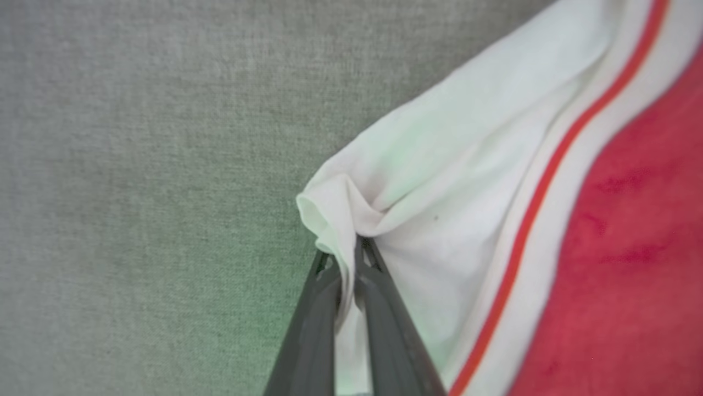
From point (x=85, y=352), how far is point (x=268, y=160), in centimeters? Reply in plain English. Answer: Measured in 3D, the distance from point (x=85, y=352) to point (x=268, y=160) is 14 centimeters.
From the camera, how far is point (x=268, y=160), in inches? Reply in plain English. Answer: Point (x=268, y=160) is at a depth of 4 inches.
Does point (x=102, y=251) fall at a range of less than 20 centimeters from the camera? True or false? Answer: true
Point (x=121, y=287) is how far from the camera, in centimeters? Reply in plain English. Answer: Along the camera's viewing axis, point (x=121, y=287) is 12 centimeters out.
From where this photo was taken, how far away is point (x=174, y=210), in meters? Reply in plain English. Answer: Looking through the camera, point (x=174, y=210) is about 0.11 meters away.
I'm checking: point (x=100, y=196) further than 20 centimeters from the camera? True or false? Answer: false
